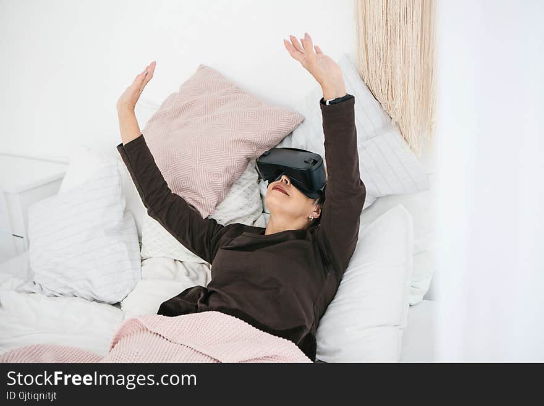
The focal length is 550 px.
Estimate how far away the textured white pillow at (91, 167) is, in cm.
158.4
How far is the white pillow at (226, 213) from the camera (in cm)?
144.2
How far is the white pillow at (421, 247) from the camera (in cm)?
135.4
